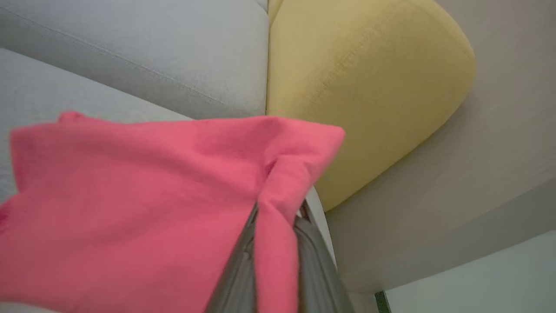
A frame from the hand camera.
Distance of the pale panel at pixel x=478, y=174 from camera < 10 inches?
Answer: No.
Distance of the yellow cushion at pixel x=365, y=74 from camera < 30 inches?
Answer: Yes.
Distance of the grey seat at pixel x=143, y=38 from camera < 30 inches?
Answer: Yes.
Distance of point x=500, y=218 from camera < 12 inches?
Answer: No.
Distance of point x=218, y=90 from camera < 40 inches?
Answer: Yes.
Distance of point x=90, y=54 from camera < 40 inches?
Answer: Yes.
